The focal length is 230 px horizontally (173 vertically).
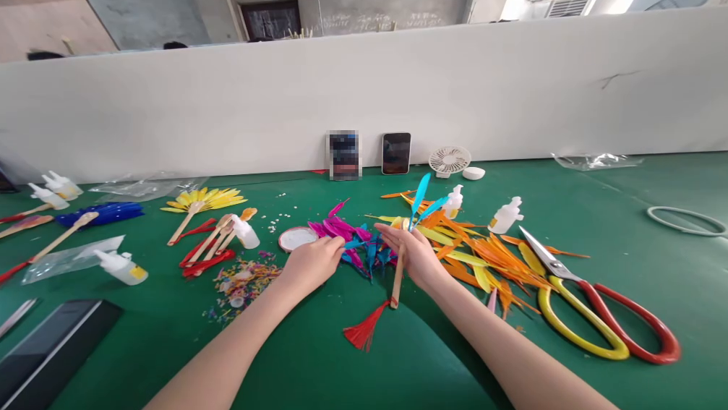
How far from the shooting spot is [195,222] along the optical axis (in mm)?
482

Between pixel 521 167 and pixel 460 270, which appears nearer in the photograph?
pixel 460 270

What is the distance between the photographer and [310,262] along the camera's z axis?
31.3cm

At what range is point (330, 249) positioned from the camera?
1.096 ft

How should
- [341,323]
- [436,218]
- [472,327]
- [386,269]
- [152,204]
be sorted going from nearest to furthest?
[472,327], [341,323], [386,269], [436,218], [152,204]

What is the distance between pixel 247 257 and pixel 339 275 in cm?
17.2

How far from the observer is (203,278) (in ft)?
1.199

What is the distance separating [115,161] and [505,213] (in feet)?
3.456

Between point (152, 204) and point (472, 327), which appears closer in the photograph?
point (472, 327)

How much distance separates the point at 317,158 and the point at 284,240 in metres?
0.358

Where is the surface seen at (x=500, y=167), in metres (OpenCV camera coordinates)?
(0.380, -0.144, 0.708)

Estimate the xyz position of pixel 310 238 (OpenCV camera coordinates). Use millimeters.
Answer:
(-104, 84, 448)

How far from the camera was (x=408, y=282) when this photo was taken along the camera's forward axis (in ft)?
1.222

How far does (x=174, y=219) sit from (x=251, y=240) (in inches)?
10.66

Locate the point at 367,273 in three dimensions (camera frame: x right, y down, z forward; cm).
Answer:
(0.3, 13.9, 38.0)

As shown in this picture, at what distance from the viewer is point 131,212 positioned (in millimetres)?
515

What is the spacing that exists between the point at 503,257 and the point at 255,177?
0.639 meters

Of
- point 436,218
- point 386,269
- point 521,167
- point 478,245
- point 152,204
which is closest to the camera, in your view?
point 386,269

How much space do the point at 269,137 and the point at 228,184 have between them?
8.62 inches

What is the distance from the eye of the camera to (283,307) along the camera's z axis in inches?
11.09

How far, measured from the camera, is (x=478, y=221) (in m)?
0.498

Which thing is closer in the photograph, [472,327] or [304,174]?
[472,327]

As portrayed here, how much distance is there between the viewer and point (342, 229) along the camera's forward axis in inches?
18.09
